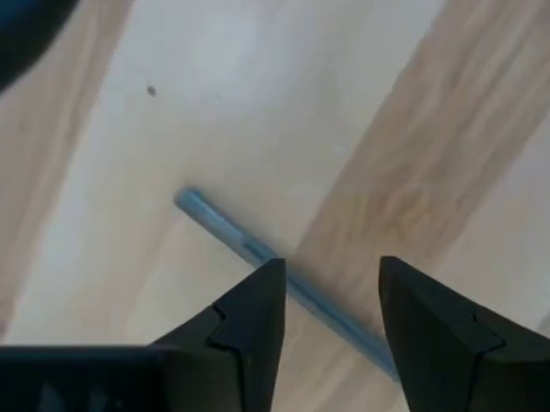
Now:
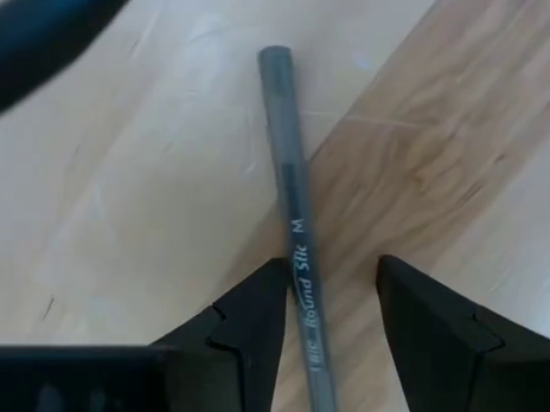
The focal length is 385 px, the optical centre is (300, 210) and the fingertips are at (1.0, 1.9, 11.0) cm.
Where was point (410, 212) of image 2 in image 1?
[396, 249]
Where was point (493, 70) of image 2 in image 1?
[443, 137]
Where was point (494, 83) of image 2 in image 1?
[444, 148]
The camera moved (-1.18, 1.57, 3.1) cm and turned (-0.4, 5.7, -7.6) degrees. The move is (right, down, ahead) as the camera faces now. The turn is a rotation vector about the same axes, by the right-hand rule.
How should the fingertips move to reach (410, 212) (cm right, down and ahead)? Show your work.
Match in image 1: (396, 249)
Lens distortion: small
Without the rotation = (396, 249) rotated by (0.4, -5.7, 7.6) degrees = (351, 255)
Parallax in x = 351 − 410 = -59 px
Pixels from centre = 351 − 300 = 51 px
Depth = (focal length × move right − pixels from centre × move ahead) ÷ parallax = (385 × (-1.18) − 51 × 3.1) ÷ (-59) = (-454.3 − 158.1) ÷ (-59) = -612.4 ÷ (-59) = 10.4 cm
Right of the camera = (x − centre x) × depth ÷ focal length = (410 − 300) × 10.4 ÷ 385 = 3.0 cm
Down from the camera = (y − centre y) × depth ÷ focal length = (212 − 210) × 10.4 ÷ 385 = 0.1 cm
Offset = (right, down, depth) − fingertips = (3.0, 0.1, 10.4) − (1.0, 1.9, 11.0) = (2.0, -1.8, -0.6) cm
Would the fingertips close on that exact spot? no
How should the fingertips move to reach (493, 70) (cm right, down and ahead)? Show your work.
Match in image 1: (443, 137)
Lens distortion: small
Without the rotation = (443, 137) rotated by (0.4, -5.7, 7.6) degrees = (409, 153)
Parallax in x = 409 − 493 = -84 px
Pixels from centre = 409 − 300 = 109 px
Depth = (focal length × move right − pixels from centre × move ahead) ÷ parallax = (385 × (-1.18) − 109 × 3.1) ÷ (-84) = (-454.3 − 337.9) ÷ (-84) = -792.2 ÷ (-84) = 9.4 cm
Right of the camera = (x − centre x) × depth ÷ focal length = (493 − 300) × 9.4 ÷ 385 = 4.7 cm
Down from the camera = (y − centre y) × depth ÷ focal length = (70 − 210) × 9.4 ÷ 385 = -3.4 cm
Offset = (right, down, depth) − fingertips = (4.7, -3.4, 9.4) − (1.0, 1.9, 11.0) = (3.7, -5.3, -1.6) cm
Would the fingertips close on that exact spot? no
